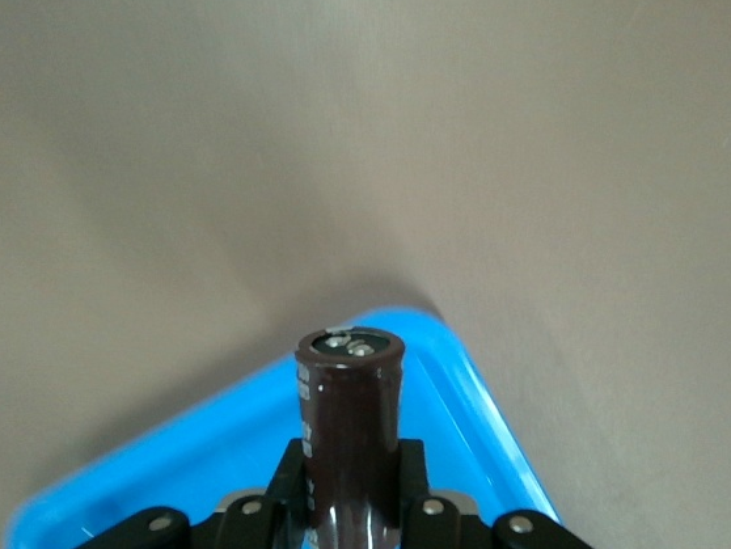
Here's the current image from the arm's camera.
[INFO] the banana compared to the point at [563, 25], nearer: Not visible
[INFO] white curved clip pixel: White curved clip not visible
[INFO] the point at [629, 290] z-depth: 25.8 centimetres
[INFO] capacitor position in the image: [351, 440]
